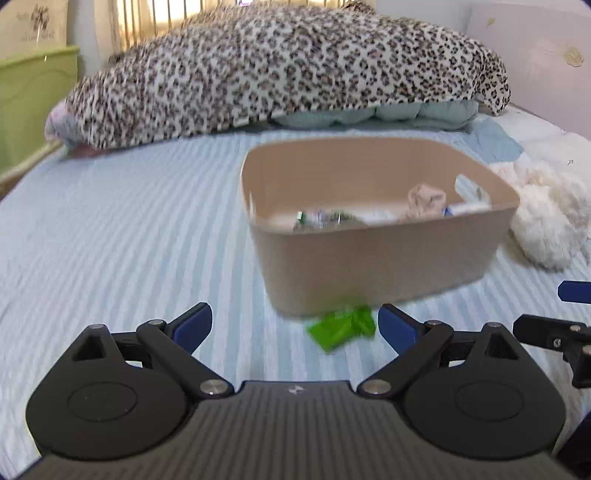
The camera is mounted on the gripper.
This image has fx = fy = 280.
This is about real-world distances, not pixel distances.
How distant is point (98, 170) from point (123, 87)?
Answer:
Around 10.0 inches.
Give me the range from the camera to point (444, 203).
Answer:
Its depth is about 12.6 inches.
Give me the range from the camera to point (98, 170).
Answer:
Somewhere near 22.7 inches.
Determine the distance from point (284, 359) to point (444, 203).
Answer:
Estimated: 10.7 inches.
